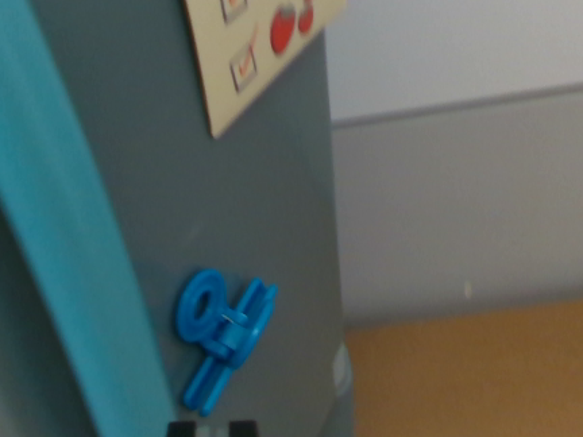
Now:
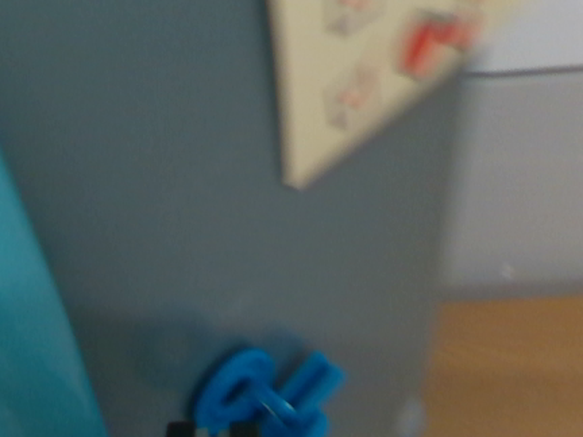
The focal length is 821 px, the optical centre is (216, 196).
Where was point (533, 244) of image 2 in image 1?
[482, 269]
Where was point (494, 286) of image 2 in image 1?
[454, 310]
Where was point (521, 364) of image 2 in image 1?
[479, 373]
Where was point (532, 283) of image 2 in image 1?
[487, 306]
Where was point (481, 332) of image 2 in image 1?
[443, 349]
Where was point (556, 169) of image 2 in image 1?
[487, 198]
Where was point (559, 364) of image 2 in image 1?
[512, 371]
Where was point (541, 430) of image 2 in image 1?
[498, 427]
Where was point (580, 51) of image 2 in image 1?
[485, 95]
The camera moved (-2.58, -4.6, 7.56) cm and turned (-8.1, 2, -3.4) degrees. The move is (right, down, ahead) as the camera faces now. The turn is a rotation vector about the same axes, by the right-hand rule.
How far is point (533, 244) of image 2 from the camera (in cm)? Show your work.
Match in image 1: (482, 269)
Lens distortion: small
With the camera's turn undone = (482, 269) rotated by (8.1, -2, 3.4) degrees = (448, 167)
Disparity in x = 448 − 533 = -85 px
Pixels from centre = 448 − 216 = 232 px
Depth = (focal length × move right − pixels from centre × move ahead) ÷ disparity = (821 × (-2.58) − 232 × 7.56) ÷ (-85) = (-2118.18 − 1753.92) ÷ (-85) = -3872.1 ÷ (-85) = 45.6 cm
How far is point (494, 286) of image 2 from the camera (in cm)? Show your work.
Match in image 1: (454, 310)
Lens distortion: small
With the camera's turn undone = (454, 310) rotated by (8.1, -2, 3.4) degrees = (417, 206)
Disparity in y = 206 − 286 = -80 px
Pixels from centre = 206 − 196 = 10 px
Depth = (focal length × move down − pixels from centre × move ahead) ÷ disparity = (821 × (-4.6) − 10 × 7.56) ÷ (-80) = (-3776.6 − 75.6) ÷ (-80) = -3852.2 ÷ (-80) = 48.2 cm
